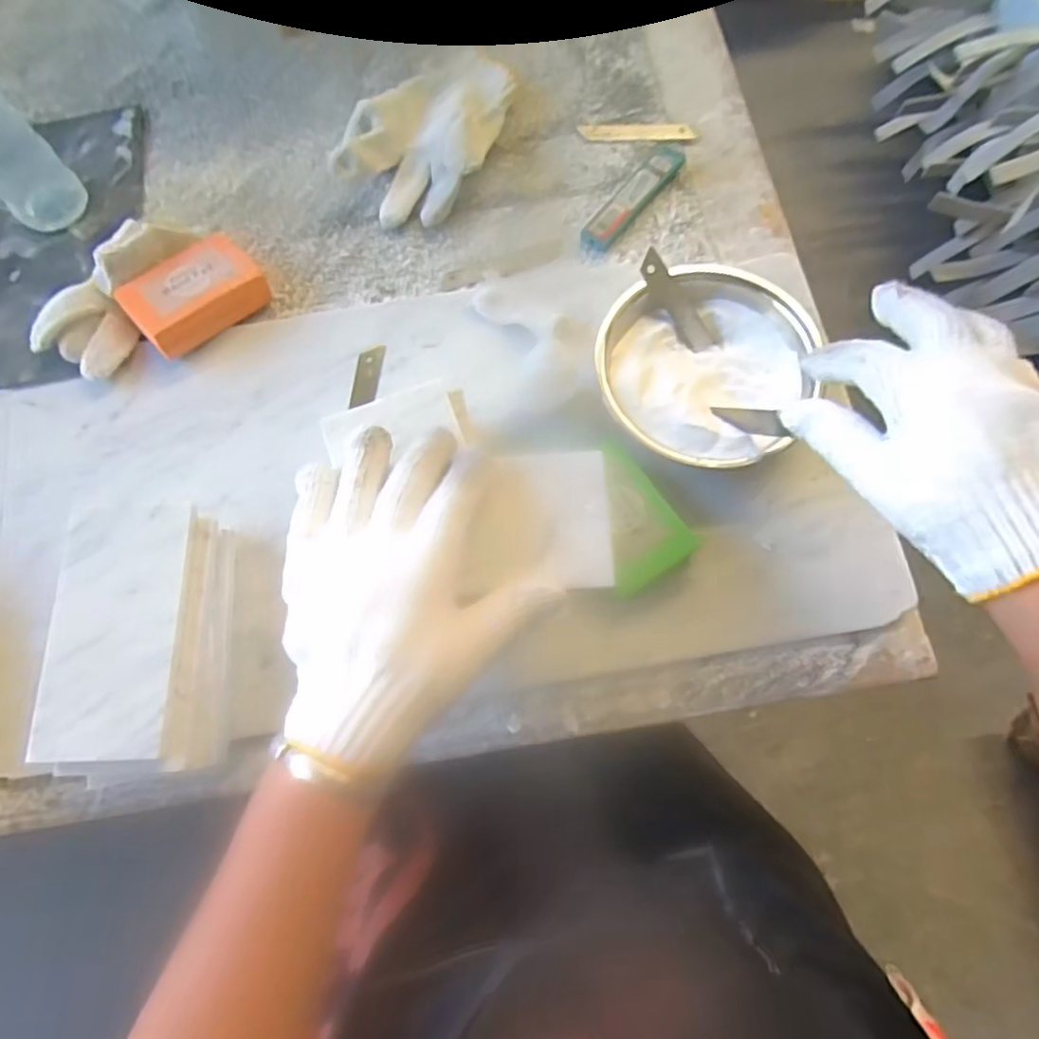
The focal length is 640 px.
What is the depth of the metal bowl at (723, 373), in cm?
45.6
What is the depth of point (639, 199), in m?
0.524
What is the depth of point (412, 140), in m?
0.517
